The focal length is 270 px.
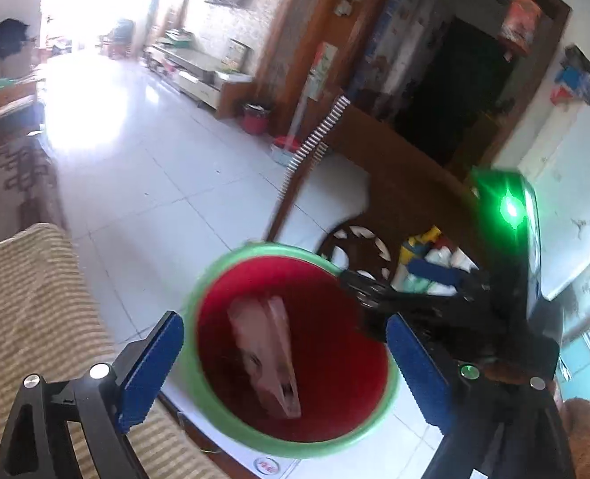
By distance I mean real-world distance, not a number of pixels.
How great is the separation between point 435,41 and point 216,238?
3333 mm

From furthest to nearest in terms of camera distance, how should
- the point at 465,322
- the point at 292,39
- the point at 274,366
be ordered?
the point at 292,39 → the point at 274,366 → the point at 465,322

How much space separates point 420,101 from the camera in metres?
2.986

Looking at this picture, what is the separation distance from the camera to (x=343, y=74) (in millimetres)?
1778

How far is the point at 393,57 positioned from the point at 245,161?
176.9 centimetres

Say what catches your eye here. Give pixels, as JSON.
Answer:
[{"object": "striped cloth", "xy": [18, 320]}]

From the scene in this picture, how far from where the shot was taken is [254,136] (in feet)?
7.254

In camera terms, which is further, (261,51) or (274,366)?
(261,51)

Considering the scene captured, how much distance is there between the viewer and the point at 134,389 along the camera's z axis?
63 millimetres

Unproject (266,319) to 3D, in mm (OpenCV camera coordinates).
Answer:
(-34, 96, 318)

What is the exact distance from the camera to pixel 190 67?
87.83 inches

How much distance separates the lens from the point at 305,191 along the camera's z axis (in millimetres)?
1894

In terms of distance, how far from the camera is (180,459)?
17.8 cm

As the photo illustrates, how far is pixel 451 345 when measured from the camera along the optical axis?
0.415 feet

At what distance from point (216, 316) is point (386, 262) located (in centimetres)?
31.9

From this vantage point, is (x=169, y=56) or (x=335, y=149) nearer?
(x=335, y=149)

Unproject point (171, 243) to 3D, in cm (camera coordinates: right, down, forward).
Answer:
(-59.3, 1.9, 122.2)

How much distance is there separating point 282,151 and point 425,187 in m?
1.704
